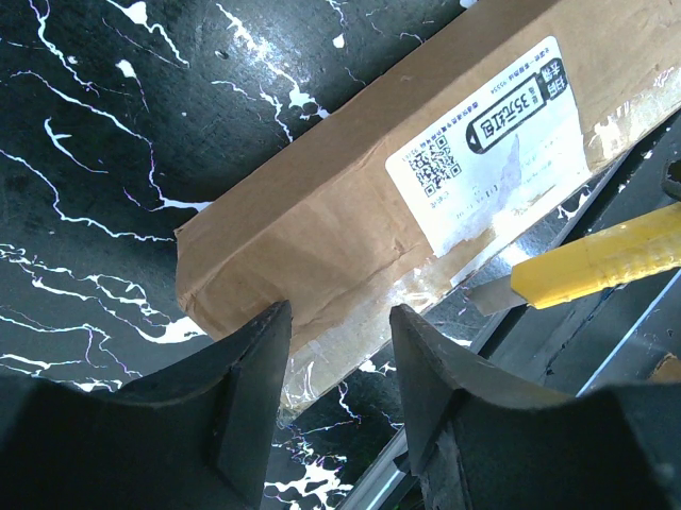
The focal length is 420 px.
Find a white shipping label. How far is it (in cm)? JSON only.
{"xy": [502, 156], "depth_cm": 15.3}
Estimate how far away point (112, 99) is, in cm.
16.6
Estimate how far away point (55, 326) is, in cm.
19.0
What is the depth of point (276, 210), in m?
0.139
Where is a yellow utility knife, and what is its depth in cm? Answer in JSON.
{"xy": [640, 249], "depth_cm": 13.1}
